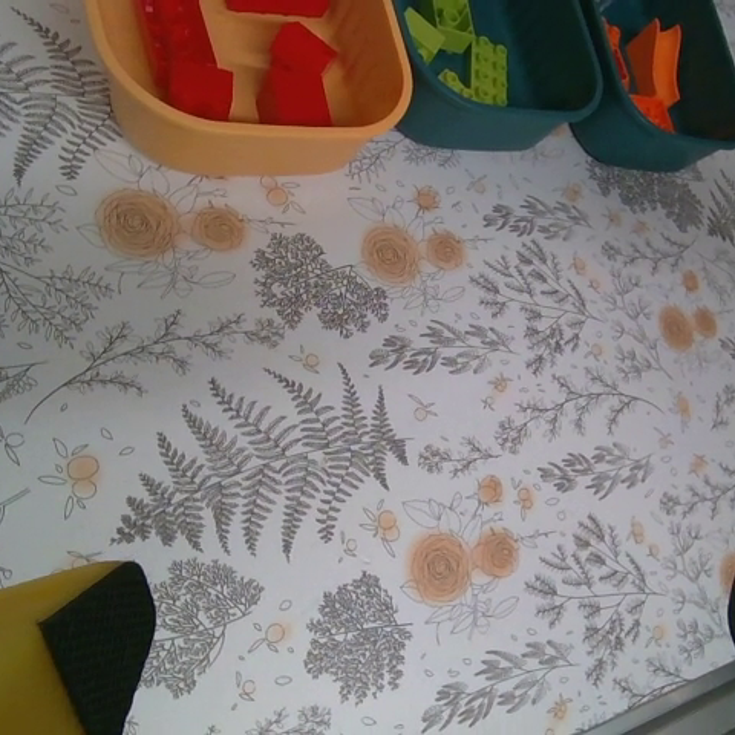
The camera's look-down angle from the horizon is 63°.
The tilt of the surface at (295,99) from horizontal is 20°.
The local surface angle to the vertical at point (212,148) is 11°.
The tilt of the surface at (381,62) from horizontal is 89°.
